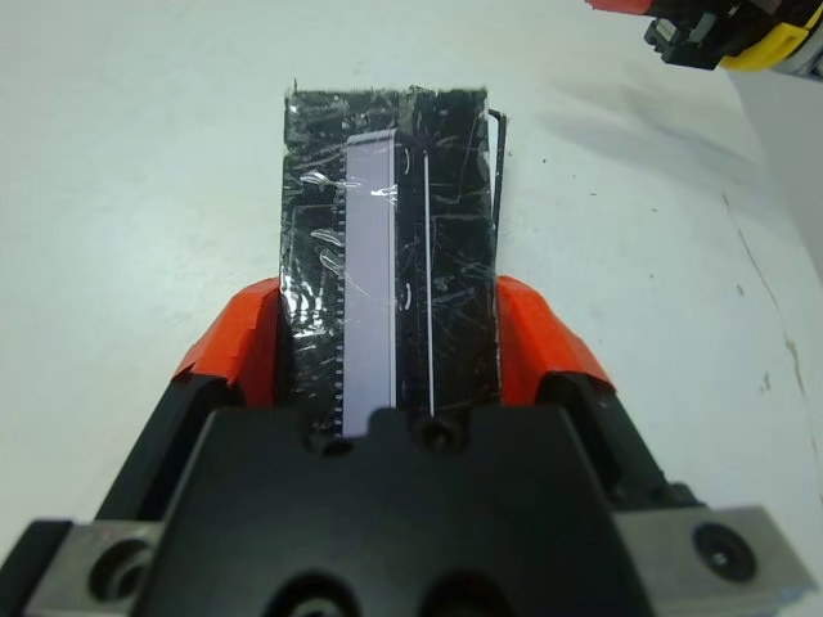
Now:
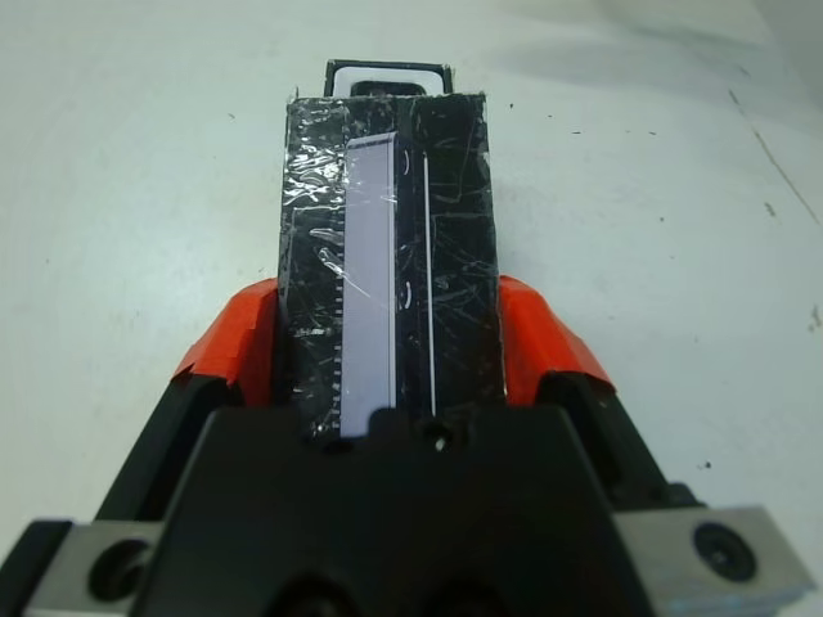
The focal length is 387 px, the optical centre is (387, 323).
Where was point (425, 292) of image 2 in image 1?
moved
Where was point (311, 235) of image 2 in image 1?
moved
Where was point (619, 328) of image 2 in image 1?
[611, 339]
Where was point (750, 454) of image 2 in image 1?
[704, 460]
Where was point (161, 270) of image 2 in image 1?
[248, 198]
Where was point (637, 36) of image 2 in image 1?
[661, 135]
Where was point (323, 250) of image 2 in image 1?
moved
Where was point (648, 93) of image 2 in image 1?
[663, 178]
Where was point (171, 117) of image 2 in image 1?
[279, 91]
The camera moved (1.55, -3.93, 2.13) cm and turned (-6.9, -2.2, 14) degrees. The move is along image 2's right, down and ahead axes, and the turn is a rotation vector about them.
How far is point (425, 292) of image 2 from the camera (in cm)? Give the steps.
Match in image 1: it moved, so can't triangulate
Depth ≈ 10.6 cm
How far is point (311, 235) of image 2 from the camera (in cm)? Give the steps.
Match in image 1: it moved, so can't triangulate
Depth ≈ 11.2 cm
